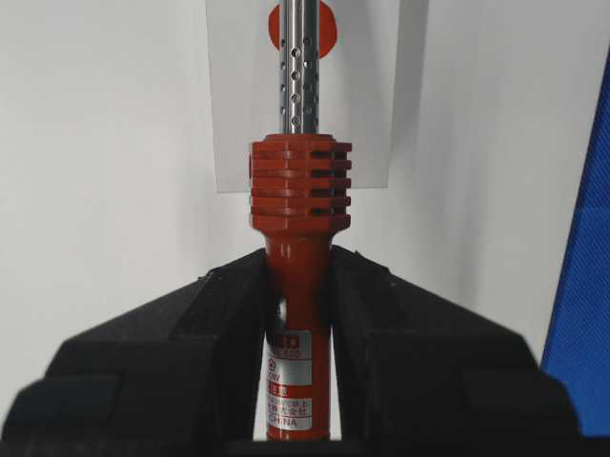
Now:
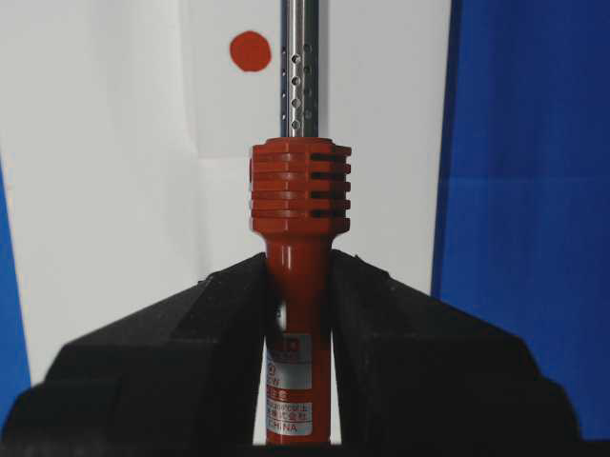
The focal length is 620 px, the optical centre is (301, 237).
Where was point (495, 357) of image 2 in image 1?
on the gripper
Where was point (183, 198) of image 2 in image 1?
[197, 235]
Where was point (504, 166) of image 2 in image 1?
out of view
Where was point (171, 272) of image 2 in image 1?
hidden
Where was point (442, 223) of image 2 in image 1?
[566, 271]
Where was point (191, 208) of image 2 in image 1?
[208, 249]
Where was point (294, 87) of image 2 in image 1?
moved
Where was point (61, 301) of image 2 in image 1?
[31, 365]
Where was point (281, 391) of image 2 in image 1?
moved
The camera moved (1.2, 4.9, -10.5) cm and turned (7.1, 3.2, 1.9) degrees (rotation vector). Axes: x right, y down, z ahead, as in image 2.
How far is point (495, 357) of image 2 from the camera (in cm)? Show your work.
Same point in image 1: it moves with the camera, so can't triangulate
Depth ≈ 8.1 cm
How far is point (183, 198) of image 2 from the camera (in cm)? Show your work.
Same point in image 1: (197, 235)
Lens distortion: small
Without the rotation = (197, 235) rotated by (-7.1, -3.2, -1.9) degrees = (161, 317)
Parallax in y = 317 - 198 = 119 px
Pixels from centre = 317 - 237 = 80 px
Depth = (focal length * move down - pixels from centre * move ahead) / parallax = (620 * 4.9 - 80 * (-10.5)) / 119 = (3038 - (-840)) / 119 = 3878 / 119 = 32.6 cm
